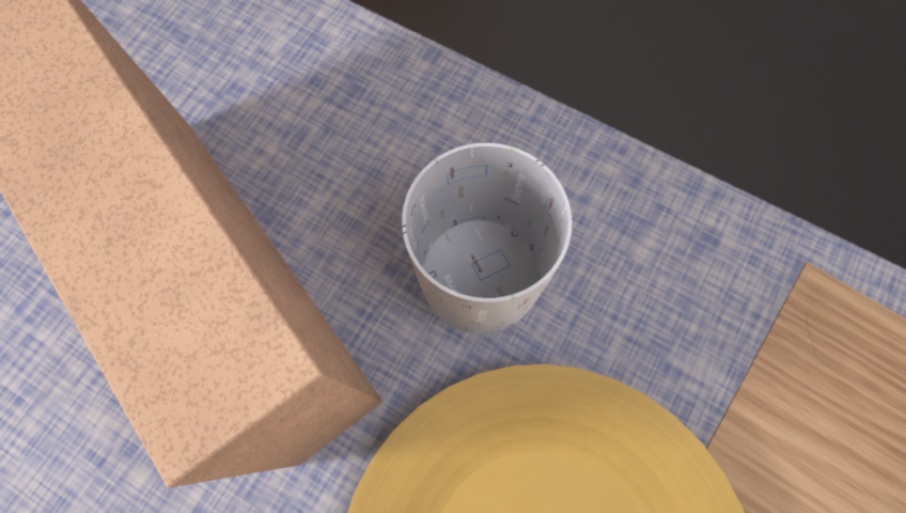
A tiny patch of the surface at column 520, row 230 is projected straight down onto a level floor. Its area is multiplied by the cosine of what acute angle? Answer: Around 86 deg
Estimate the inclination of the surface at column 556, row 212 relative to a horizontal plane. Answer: Around 89 deg
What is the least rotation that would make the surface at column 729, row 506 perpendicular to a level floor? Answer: Around 66 deg
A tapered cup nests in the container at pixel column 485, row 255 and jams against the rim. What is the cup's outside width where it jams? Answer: Around 8 cm
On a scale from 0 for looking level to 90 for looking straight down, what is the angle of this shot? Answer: Around 73 deg
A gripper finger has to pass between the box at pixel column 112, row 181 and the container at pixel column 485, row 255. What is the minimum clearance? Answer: Around 6 cm
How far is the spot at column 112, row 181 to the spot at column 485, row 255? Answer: Around 23 cm
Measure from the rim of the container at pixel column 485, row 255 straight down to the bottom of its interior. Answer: Around 10 cm
